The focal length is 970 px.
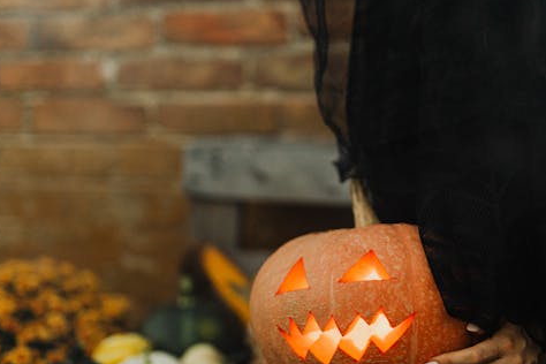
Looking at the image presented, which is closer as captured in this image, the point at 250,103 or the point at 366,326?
the point at 366,326

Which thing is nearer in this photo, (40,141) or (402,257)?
(402,257)

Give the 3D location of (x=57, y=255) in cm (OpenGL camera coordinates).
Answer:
(-54, -18, -245)

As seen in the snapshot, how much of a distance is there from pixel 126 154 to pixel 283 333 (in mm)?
1212

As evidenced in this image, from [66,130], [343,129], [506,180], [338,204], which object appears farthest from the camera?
[66,130]

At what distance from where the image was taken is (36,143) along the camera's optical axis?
2.43 meters

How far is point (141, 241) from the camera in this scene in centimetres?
237

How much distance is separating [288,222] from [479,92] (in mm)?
1094

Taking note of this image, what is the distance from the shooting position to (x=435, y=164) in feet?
4.02

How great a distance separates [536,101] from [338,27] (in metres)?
0.48

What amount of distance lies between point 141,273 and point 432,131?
1278 millimetres

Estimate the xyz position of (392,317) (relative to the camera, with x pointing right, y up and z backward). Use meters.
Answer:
(0.15, -0.16, -1.17)

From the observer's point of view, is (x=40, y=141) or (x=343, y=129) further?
(x=40, y=141)

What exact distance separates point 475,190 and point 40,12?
156 centimetres

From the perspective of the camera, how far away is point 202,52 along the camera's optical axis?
7.44 ft

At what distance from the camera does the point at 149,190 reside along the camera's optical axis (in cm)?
235

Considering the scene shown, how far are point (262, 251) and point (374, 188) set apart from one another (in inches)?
30.1

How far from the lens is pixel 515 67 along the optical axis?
1.16 metres

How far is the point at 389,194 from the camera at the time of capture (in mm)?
1389

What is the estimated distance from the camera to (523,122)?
3.79 feet

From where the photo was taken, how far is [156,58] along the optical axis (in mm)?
2308

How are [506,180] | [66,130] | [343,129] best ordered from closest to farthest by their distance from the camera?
[506,180] → [343,129] → [66,130]

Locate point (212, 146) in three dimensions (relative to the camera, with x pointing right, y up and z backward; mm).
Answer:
(-128, 74, -2065)
